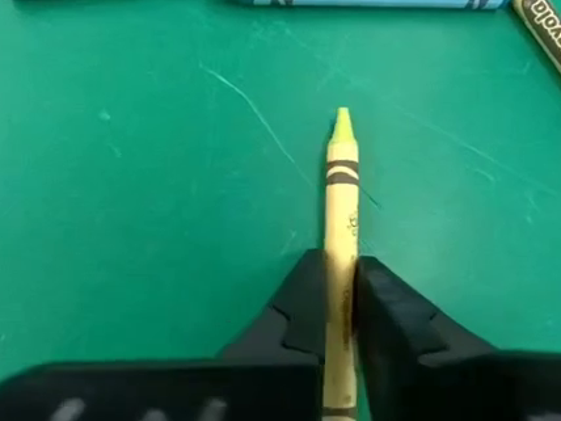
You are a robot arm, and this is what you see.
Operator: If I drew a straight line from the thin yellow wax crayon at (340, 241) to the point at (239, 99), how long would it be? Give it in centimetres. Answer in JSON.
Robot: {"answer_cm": 4.9}
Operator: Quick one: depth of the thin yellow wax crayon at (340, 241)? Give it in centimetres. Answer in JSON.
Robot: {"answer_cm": 10.9}
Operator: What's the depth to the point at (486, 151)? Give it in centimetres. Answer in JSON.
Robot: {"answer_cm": 12.3}
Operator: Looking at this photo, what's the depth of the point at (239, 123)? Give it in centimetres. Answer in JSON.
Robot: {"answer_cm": 11.9}
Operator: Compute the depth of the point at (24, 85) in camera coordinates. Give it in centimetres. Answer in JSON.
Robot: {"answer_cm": 11.8}
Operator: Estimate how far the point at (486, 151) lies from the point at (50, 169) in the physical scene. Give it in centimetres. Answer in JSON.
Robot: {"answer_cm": 12.3}
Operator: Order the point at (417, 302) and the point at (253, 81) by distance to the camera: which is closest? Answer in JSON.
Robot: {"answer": "point at (417, 302)"}
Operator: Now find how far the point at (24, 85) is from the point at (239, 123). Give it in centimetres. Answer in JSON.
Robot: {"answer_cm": 6.0}
